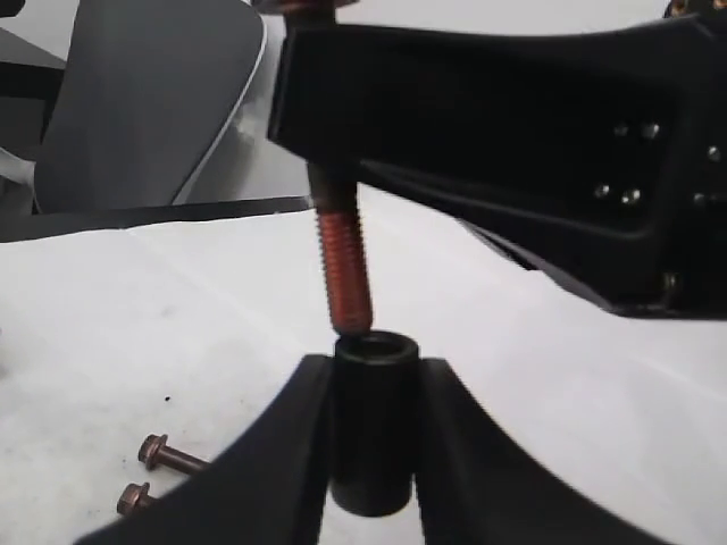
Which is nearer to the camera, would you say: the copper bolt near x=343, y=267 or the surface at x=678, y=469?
copper bolt near x=343, y=267

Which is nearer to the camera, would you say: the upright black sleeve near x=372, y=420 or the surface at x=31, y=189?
upright black sleeve near x=372, y=420

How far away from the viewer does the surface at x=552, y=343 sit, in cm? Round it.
62

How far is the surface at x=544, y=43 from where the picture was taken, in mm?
95

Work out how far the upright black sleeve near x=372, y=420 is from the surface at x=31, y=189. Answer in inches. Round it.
50

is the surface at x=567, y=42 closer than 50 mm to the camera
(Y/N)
N.

